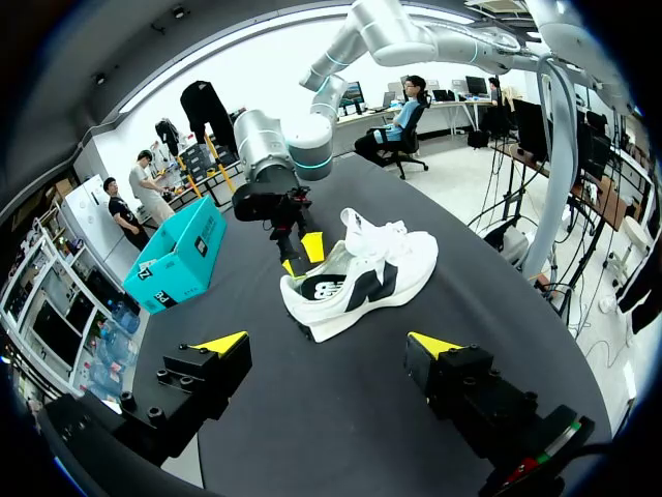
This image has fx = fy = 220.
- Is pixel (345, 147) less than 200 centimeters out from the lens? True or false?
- false
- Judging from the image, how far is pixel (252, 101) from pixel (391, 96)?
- 197 centimeters
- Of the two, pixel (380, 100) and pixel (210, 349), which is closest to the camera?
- pixel (210, 349)
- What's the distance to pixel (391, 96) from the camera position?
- 244 centimeters
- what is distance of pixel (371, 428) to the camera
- 22 centimeters
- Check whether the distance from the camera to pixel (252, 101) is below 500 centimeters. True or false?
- true
